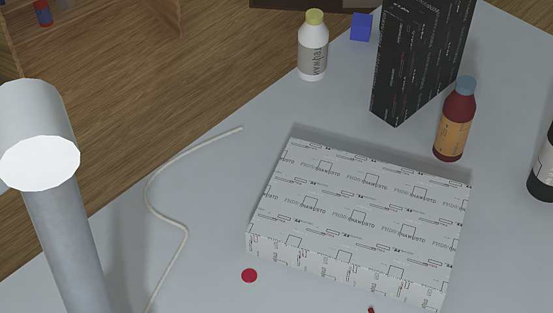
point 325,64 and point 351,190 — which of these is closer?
point 351,190

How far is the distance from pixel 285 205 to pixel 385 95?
278 mm

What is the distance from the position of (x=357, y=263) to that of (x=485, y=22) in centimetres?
65.2

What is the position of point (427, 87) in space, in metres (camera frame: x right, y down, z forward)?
(0.254, -0.117, 1.216)

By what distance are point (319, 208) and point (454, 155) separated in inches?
10.40

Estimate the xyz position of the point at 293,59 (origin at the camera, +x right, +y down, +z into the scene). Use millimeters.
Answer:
(53, -311, 2305)

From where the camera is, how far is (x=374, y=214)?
103.5 cm

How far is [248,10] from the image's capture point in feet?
8.086

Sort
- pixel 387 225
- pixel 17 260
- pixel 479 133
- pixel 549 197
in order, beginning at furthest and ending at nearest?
pixel 17 260 > pixel 479 133 > pixel 549 197 > pixel 387 225

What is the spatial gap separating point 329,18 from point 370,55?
1135 mm

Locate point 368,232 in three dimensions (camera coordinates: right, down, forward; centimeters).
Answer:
(13.0, 10.7, 101.5)

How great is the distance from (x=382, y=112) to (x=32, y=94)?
0.776 meters

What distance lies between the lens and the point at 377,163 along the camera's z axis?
1.097 meters

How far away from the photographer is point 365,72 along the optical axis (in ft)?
4.291

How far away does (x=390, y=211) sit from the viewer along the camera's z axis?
103.8 centimetres

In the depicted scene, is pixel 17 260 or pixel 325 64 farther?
pixel 17 260

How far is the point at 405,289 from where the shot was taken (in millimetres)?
979

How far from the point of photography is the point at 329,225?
1023mm

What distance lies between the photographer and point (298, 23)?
241.8 centimetres

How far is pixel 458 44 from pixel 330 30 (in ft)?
3.976

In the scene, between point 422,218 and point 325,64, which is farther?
point 325,64

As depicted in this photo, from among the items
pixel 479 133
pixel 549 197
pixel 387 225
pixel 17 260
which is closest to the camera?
pixel 387 225

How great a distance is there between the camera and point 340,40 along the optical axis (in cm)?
136.5
